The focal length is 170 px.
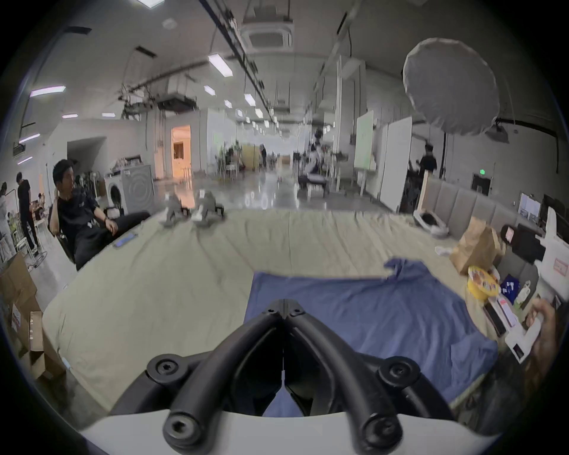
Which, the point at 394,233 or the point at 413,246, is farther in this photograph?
the point at 394,233

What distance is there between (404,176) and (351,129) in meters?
3.758

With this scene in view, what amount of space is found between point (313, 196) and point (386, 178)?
1.598 m

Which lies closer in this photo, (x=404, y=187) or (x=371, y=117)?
(x=404, y=187)

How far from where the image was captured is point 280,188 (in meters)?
4.210

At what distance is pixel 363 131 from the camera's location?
11.338 ft

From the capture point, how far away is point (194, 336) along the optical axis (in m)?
0.265

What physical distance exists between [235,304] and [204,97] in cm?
803.5

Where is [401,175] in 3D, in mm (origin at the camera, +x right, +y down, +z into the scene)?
(2010, -907, 2341)

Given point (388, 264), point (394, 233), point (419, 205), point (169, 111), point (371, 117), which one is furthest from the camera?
point (169, 111)

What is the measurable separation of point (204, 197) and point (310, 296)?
2.241ft

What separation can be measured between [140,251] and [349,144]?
616.6cm

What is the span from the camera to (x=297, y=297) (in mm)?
401

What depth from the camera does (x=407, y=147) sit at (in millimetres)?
2071

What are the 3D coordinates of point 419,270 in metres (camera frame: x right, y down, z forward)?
(0.491, 0.154, 0.471)

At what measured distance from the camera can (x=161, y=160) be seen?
5.485 meters

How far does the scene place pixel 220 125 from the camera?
5931 mm

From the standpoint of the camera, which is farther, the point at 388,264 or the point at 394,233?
the point at 394,233

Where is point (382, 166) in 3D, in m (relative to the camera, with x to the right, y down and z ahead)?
(2.128, -1.345, 3.112)

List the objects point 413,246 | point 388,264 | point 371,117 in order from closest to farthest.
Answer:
point 388,264 → point 413,246 → point 371,117

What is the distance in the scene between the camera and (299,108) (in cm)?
592.3

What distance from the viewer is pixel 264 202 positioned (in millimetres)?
3108

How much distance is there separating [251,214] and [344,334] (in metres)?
0.783
